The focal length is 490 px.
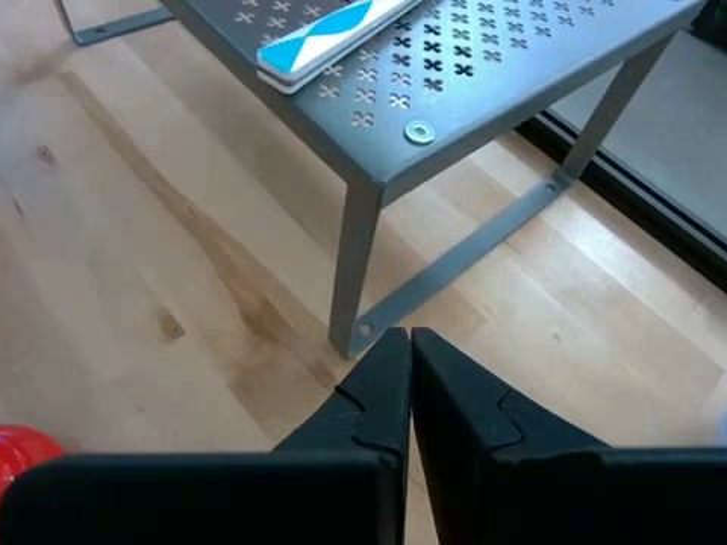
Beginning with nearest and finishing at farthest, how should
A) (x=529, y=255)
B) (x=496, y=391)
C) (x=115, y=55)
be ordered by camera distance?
1. (x=496, y=391)
2. (x=529, y=255)
3. (x=115, y=55)

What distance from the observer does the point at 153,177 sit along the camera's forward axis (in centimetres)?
30.4

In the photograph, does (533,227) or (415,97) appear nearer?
(415,97)

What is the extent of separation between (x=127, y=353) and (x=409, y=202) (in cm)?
18.5

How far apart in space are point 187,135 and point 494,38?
216 millimetres

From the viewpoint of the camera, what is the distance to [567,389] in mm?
261

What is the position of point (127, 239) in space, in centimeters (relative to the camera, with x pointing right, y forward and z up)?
(-13.2, 27.8, 1.8)

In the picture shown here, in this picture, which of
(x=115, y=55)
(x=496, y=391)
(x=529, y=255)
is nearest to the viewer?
(x=496, y=391)

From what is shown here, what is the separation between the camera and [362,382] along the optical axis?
0.078 meters

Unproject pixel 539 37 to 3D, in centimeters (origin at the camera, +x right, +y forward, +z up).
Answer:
(7.0, 19.2, 9.3)

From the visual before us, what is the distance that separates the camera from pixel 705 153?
1737mm

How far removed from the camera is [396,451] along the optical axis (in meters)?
0.061

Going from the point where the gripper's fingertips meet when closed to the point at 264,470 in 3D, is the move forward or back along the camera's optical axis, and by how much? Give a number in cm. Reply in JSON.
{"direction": "back", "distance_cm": 7.4}

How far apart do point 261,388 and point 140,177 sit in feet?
0.509

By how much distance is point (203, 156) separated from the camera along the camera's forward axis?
318mm

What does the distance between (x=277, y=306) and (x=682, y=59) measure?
8.080ft

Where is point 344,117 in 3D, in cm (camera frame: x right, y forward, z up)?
(-0.6, 15.3, 4.8)

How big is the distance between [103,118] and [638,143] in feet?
6.072

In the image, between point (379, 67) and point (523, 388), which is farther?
point (523, 388)

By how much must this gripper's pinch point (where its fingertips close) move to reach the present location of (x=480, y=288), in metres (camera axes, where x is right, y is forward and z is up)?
(0.057, 0.180, 0.009)

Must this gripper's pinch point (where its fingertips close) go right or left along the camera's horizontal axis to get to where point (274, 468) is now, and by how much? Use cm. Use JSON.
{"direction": "left", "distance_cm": 1.9}

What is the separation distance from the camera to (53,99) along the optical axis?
1.076 feet

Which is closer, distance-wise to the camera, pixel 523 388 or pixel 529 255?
pixel 523 388

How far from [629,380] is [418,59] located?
20.8 centimetres

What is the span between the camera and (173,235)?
11.15 inches

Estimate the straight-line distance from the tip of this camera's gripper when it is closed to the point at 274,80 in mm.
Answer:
96

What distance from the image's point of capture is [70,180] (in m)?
0.294
